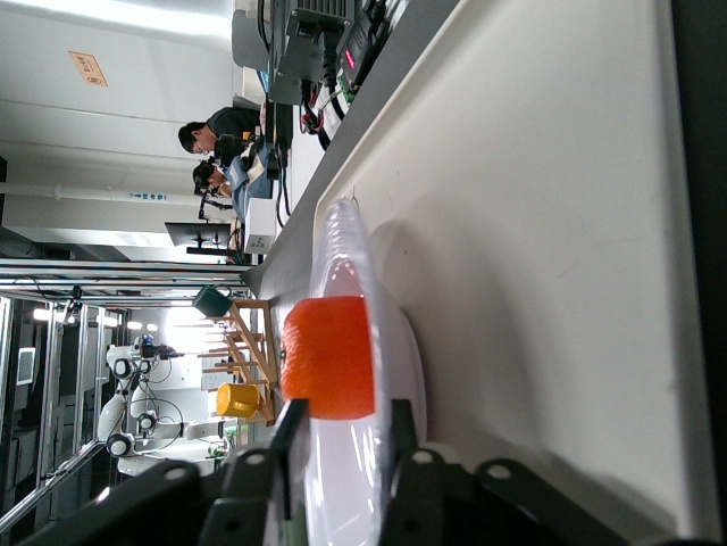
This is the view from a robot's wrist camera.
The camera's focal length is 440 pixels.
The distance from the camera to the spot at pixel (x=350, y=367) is eight inches.
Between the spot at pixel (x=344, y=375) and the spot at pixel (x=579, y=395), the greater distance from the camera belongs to the spot at pixel (x=344, y=375).
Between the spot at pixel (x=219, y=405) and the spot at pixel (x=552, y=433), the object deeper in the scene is the spot at pixel (x=219, y=405).
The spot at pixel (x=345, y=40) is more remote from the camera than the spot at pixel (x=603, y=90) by eleven inches.
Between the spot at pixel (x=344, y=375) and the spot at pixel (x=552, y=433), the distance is four inches.
